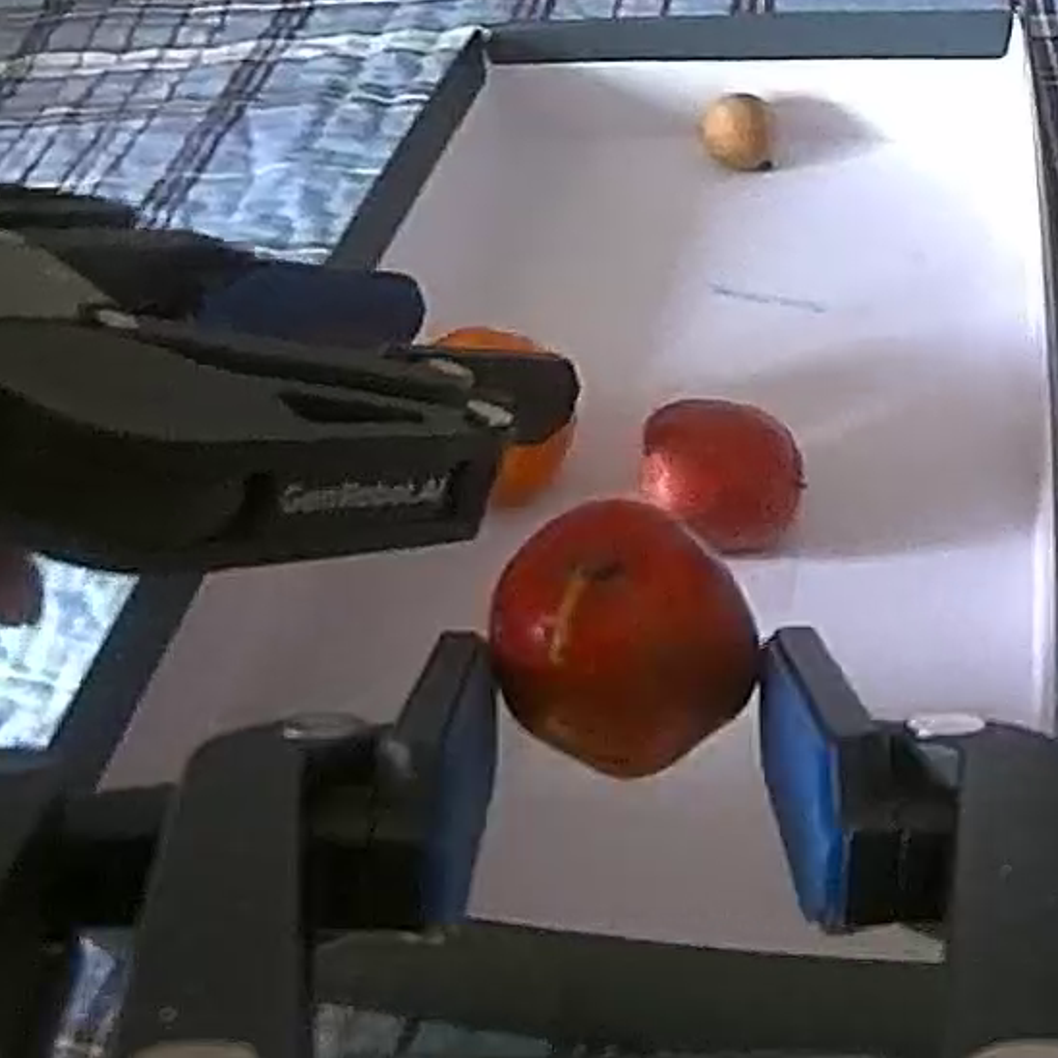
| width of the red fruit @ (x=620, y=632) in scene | 1.0 in |
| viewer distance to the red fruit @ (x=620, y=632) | 5.2 in |
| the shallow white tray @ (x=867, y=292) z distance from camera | 14.7 in |
